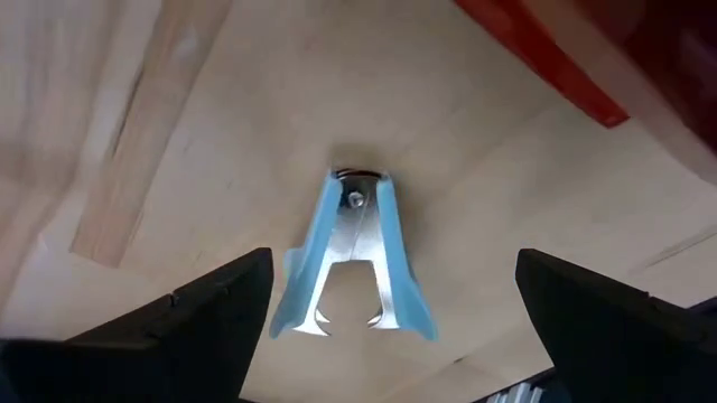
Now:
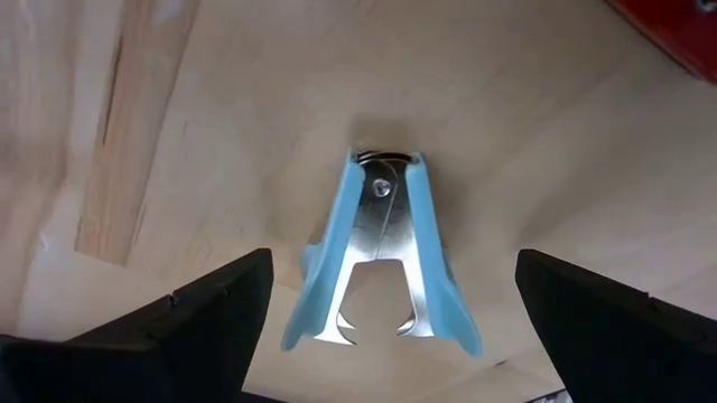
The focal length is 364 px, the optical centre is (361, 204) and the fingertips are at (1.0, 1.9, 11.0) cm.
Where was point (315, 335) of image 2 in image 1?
[296, 326]
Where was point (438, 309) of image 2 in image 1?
[402, 304]
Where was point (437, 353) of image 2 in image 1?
[402, 346]
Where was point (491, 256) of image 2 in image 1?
[449, 259]
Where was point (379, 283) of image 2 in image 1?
[352, 280]
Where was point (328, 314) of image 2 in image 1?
[308, 308]
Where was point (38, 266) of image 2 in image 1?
[30, 267]
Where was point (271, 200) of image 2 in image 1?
[259, 210]
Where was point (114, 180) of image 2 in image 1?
[118, 188]
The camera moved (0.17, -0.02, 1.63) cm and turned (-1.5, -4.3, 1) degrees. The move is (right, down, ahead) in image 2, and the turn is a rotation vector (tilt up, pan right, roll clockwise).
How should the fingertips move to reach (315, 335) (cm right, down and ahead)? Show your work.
Match in image 1: (296, 326)
Lens distortion: small
Corrected for the turn = (296, 326) rotated by (1.5, 4.3, -1) degrees = (326, 315)
Parallax in y = 315 - 335 = -20 px
Pixels from centre = 315 - 204 = 111 px
Depth = (focal length * move down - pixels from centre * move ahead) / parallax = (364 * (-0.02) - 111 * 1.63) / (-20) = (-7.28 - 180.93) / (-20) = -188.21 / (-20) = 9.4 cm
Right of the camera = (x - centre x) * depth / focal length = (315 - 361) * 9.4 / 364 = -1.2 cm
Down from the camera = (y - centre y) * depth / focal length = (335 - 204) * 9.4 / 364 = 3.4 cm
Offset = (right, down, depth) - fingertips = (-1.2, 3.4, 9.4) - (1.0, 1.9, 11.0) = (-2.2, 1.5, -1.6) cm
Between the fingers? maybe
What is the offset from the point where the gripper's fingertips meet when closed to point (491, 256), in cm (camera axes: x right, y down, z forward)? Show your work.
Match in image 1: (449, 259)
Lens distortion: small
Corrected for the turn = (449, 259) rotated by (1.5, 4.3, -1) degrees = (479, 249)
Parallax in x = 479 - 491 = -12 px
Pixels from centre = 479 - 361 = 118 px
Depth = (focal length * move right - pixels from centre * move ahead) / parallax = (364 * 0.17 - 118 * 1.63) / (-12) = (61.88 - 192.34) / (-12) = -130.46 / (-12) = 10.9 cm
Right of the camera = (x - centre x) * depth / focal length = (491 - 361) * 10.9 / 364 = 3.9 cm
Down from the camera = (y - centre y) * depth / focal length = (256 - 204) * 10.9 / 364 = 1.6 cm
Offset = (right, down, depth) - fingertips = (3.9, 1.6, 10.9) - (1.0, 1.9, 11.0) = (2.9, -0.3, -0.1) cm
Between the fingers? maybe
